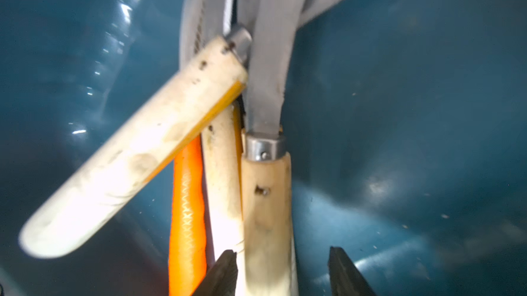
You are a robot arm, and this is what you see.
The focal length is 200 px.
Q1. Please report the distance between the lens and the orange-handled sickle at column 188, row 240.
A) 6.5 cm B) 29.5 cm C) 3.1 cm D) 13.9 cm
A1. D)

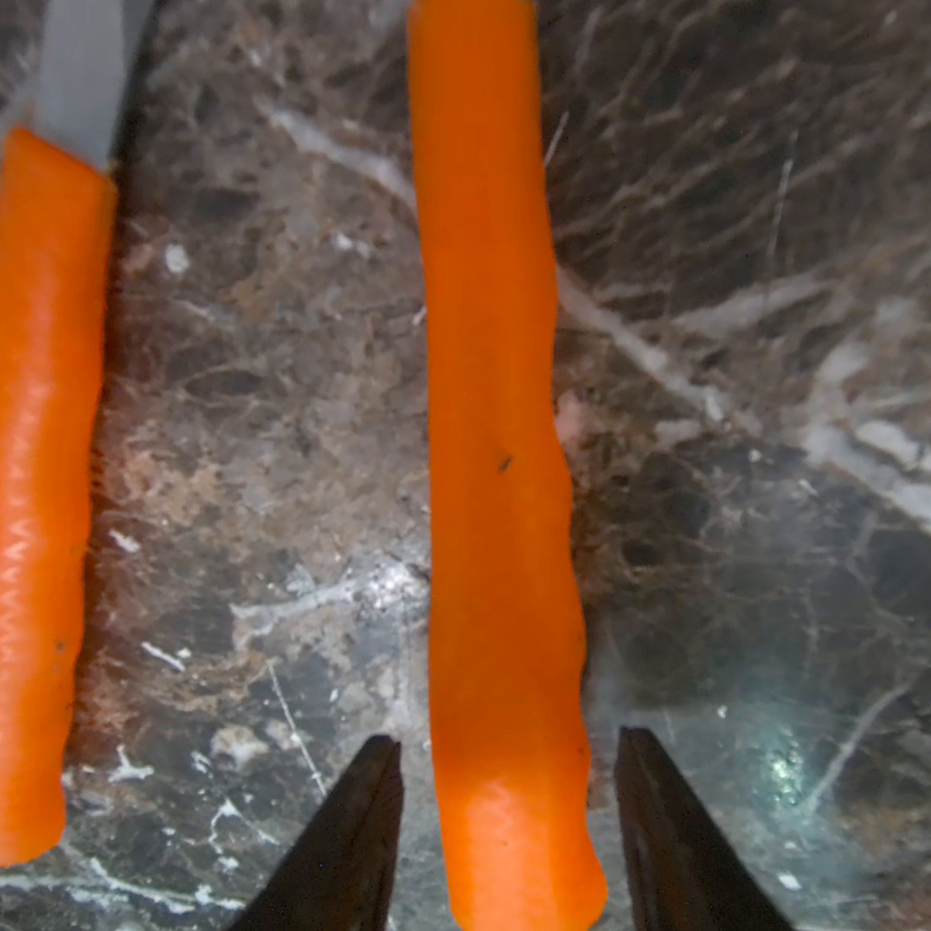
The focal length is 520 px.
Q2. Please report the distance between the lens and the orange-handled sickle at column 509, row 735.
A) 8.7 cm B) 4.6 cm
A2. A)

